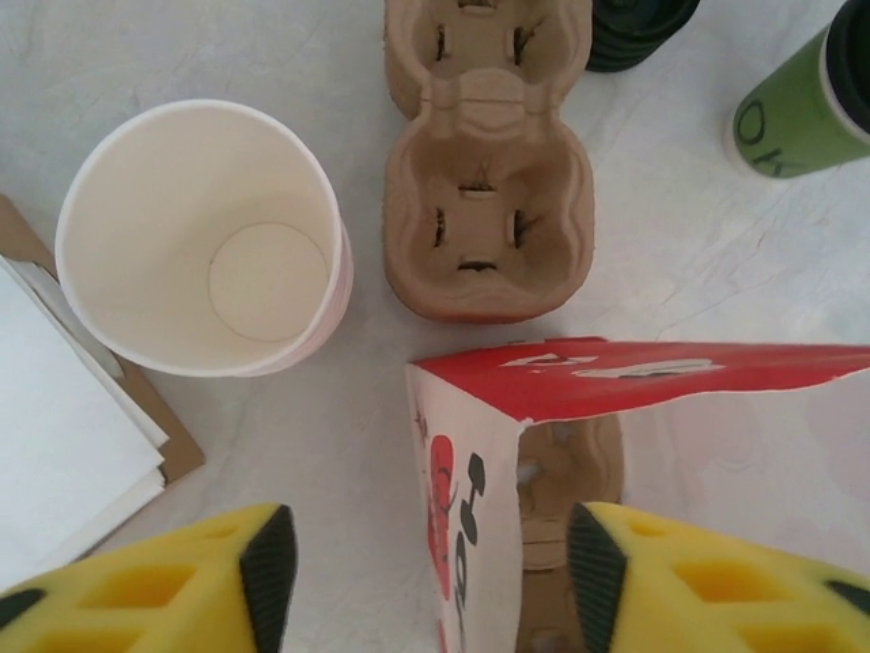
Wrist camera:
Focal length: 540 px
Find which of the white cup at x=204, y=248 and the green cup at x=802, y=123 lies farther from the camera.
The green cup.
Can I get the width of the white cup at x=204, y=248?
8.8 cm.
